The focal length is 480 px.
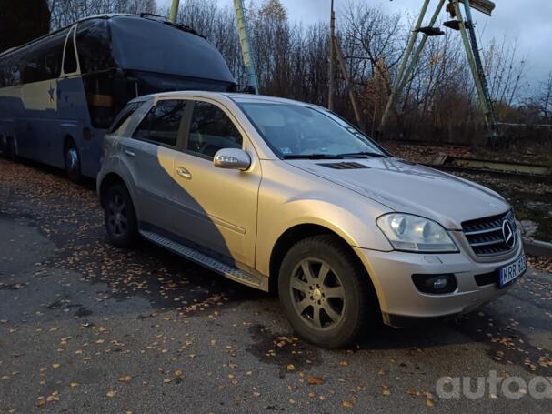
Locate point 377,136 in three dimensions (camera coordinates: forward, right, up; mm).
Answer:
(19769, 4183, 2912)

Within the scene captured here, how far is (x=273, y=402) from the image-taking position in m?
2.67

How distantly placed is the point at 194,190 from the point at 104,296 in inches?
45.7

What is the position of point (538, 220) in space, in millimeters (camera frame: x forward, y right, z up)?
(7426, 4057, -211)

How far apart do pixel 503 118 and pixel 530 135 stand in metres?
3.48

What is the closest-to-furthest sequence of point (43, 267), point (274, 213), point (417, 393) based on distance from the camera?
point (417, 393) < point (274, 213) < point (43, 267)

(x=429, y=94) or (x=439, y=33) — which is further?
(x=429, y=94)

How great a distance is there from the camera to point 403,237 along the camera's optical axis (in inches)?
114

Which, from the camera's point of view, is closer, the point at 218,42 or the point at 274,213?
the point at 274,213

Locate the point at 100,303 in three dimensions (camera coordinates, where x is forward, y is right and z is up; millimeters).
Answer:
(3897, -1418, -779)

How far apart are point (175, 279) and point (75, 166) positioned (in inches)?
213

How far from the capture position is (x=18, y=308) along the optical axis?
374 centimetres

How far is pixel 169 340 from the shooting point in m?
3.31

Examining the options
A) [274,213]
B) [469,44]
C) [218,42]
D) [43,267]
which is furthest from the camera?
[218,42]

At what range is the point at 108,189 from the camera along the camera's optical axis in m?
5.48

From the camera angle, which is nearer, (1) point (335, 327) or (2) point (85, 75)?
(1) point (335, 327)

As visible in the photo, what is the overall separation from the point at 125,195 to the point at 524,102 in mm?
19724

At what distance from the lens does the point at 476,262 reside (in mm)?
2996

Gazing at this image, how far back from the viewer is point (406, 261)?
285 centimetres

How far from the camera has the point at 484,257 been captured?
306 cm

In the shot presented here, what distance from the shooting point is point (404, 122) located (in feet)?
75.5

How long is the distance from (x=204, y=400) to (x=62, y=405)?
74 cm

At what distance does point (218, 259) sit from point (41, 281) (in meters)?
1.68
